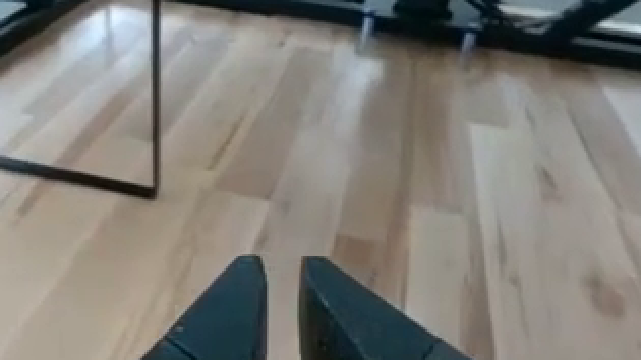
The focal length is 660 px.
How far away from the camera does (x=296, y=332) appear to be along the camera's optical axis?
12.98 inches

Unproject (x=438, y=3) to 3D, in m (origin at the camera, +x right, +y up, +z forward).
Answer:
(0.124, 0.191, 0.730)

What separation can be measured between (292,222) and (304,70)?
253 mm

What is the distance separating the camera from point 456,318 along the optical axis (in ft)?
1.18

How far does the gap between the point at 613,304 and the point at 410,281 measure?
11.4 cm

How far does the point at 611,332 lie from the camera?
368mm

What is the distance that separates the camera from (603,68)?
0.73 metres

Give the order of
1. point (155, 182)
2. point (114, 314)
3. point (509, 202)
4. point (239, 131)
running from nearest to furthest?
point (114, 314)
point (155, 182)
point (509, 202)
point (239, 131)

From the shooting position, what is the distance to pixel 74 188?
1.327 ft

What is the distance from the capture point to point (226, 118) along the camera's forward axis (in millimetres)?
516

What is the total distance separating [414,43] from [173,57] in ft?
0.87

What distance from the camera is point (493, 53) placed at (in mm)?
731

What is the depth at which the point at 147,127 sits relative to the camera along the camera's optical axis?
488 mm

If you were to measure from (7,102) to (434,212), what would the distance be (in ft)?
1.08

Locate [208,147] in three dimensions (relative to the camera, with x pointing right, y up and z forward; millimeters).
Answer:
(-82, 24, 474)

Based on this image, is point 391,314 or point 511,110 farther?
point 511,110

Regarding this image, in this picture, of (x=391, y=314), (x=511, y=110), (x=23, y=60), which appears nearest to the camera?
(x=391, y=314)

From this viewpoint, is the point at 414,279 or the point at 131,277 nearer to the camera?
the point at 131,277

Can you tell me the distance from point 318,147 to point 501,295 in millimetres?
178

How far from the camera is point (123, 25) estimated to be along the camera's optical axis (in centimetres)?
66.7

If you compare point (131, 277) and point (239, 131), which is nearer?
point (131, 277)

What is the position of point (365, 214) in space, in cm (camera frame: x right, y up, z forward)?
(2.7, -2.2, 43.0)

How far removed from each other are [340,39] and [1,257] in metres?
0.46
